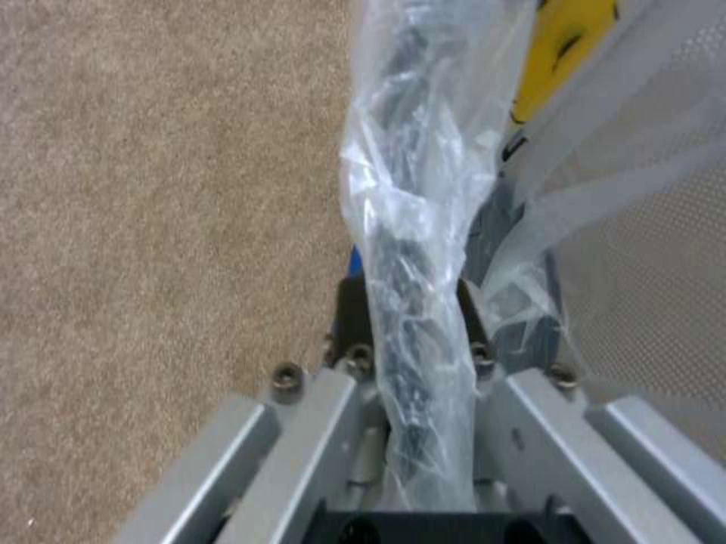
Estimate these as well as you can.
(1) distance camera pixel (330, 221)
[inches] No need to be exact. Reply in plain English.
Solution: The distance between the lens and pixel (330, 221) is 13 in.
(2) How far is pixel (265, 352) to pixel (330, 221)? [inches] No need to be exact. Reply in plain English.
Solution: The actual distance between pixel (265, 352) and pixel (330, 221) is close to 4 in.
(3) I need to know which of pixel (40, 270) and pixel (678, 472) is farther from the camera. Reply in plain English.
Solution: Between pixel (678, 472) and pixel (40, 270), the one that lies farther from the camera is pixel (40, 270).
